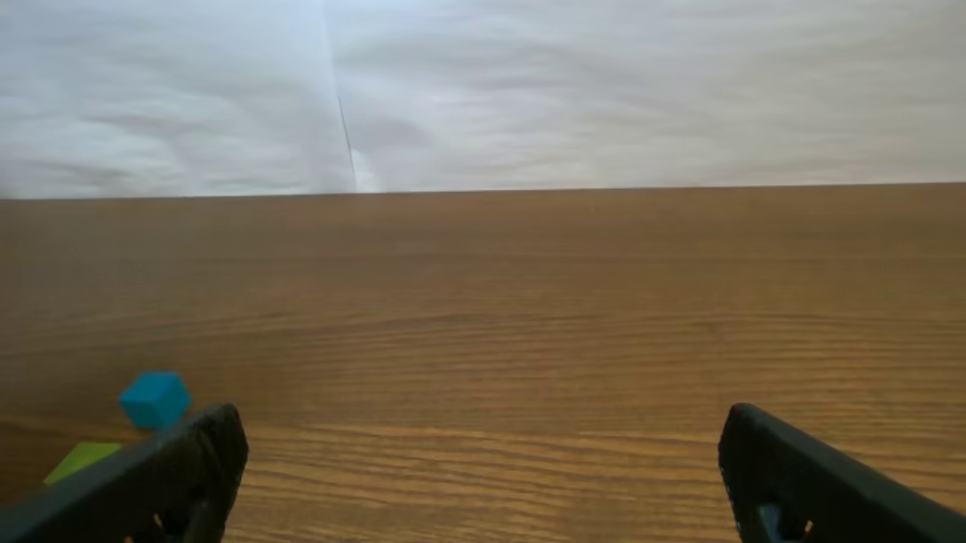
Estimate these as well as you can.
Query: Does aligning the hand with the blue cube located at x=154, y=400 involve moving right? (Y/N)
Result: N
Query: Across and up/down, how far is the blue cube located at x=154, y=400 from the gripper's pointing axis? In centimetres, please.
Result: It's 21.5 centimetres to the left and 14.8 centimetres down.
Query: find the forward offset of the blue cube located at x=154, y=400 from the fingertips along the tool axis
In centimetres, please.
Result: Around 16.5 centimetres to go.
